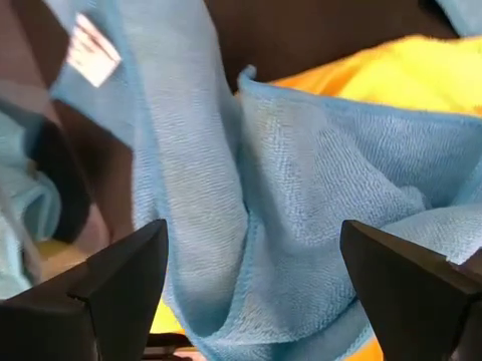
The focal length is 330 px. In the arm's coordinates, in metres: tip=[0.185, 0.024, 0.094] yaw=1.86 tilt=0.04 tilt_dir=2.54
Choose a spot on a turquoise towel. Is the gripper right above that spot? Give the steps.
Turquoise towel: at (306, 181)
Going straight down, the gripper lands at: (247, 196)
Error right in the picture ~ 0.028 m
Error up in the picture ~ 0.005 m
Picture right, in the arm's axes = (cos(yaw), sin(yaw)) = (cos(1.86), sin(1.86)) = (-0.285, 0.958)
Picture up, in the arm's axes = (-sin(yaw), cos(yaw)) = (-0.958, -0.285)
Move = error right * picture right + error up * picture up = 0.028 * (-0.285, 0.958) + 0.005 * (-0.958, -0.285) = (-0.013, 0.025) m
Goal = tip + move = (0.185, 0.024) + (-0.013, 0.025) = (0.172, 0.049) m
Length of the move = sqrt((-0.013)**2 + 0.025**2) = 0.028 m
Lined up (within 0.02 m)? 0.028 >= 0.02, so no
